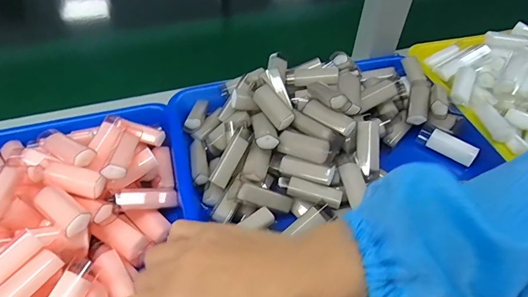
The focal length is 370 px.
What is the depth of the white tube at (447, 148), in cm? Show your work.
Endpoints: (419, 131), (475, 159)
Actual span ≈ 7.0 cm
Span in pixels = √((475 − 419)² + (159 − 131)²) = 63 px
Depth = focal length × actual span ÷ span in pixels = 370 × 7.0 ÷ 63 = 41.1 cm
